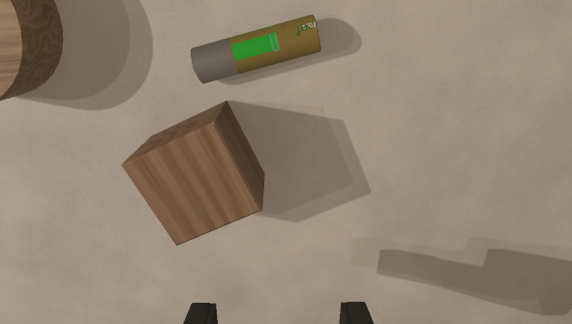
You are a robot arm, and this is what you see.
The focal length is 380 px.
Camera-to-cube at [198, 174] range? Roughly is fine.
14 cm
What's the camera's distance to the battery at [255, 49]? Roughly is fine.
15 cm
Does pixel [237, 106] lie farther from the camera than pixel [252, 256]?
no
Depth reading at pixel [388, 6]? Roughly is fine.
16 cm
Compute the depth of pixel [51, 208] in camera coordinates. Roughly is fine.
18 cm
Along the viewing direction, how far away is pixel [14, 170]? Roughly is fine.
18 cm
